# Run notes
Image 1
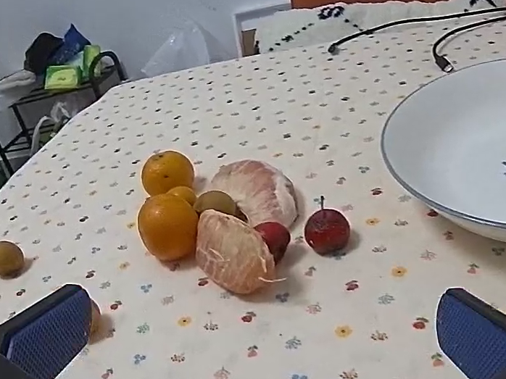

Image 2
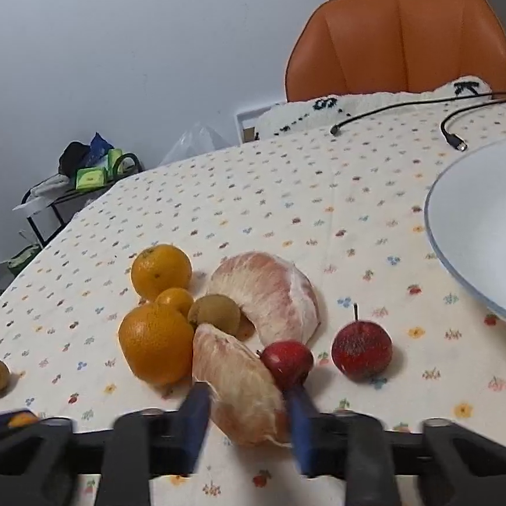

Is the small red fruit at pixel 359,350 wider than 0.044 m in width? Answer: No
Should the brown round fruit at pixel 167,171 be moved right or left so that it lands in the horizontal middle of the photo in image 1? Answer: Right
